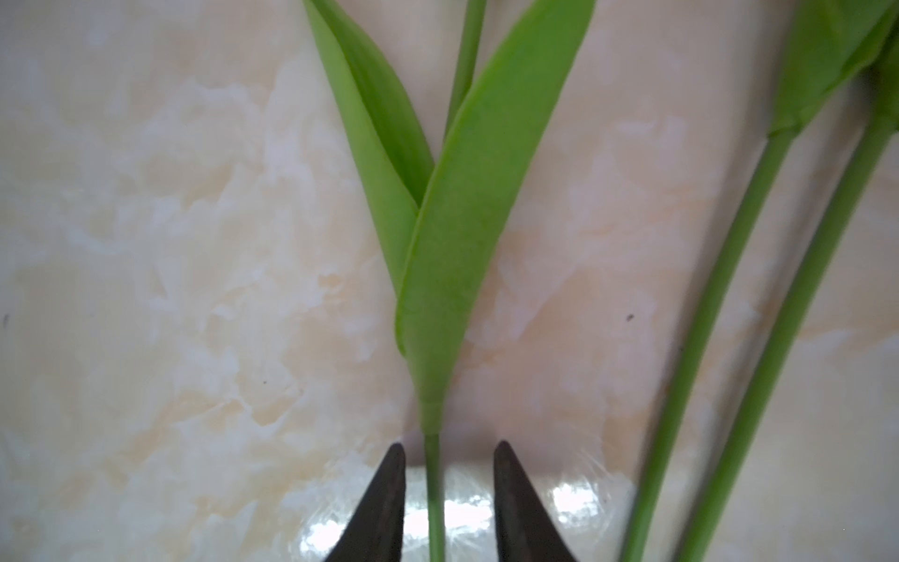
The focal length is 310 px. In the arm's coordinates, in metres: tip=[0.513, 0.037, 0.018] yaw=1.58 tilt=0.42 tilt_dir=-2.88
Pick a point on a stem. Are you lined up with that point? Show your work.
Stem: at (782, 139)
Where the gripper would land: (444, 453)
Error right in the picture ≈ 0.086 m
Error up in the picture ≈ 0.085 m
Picture right, in the arm's axes = (cos(yaw), sin(yaw)) = (cos(1.58), sin(1.58)) = (-0.009, 1.000)
Picture up, in the arm's axes = (-sin(yaw), cos(yaw)) = (-1.000, -0.009)
Move = error right × picture right + error up × picture up = 0.086 × (-0.009, 1.000) + 0.085 × (-1.000, -0.009) = (-0.086, 0.085) m
Goal = tip + move = (0.513, 0.037) + (-0.086, 0.085) = (0.427, 0.122) m
Length of the move = √((-0.086)² + 0.085²) = 0.121 m
Lined up (within 0.02 m)? 0.121 ≥ 0.02, so no
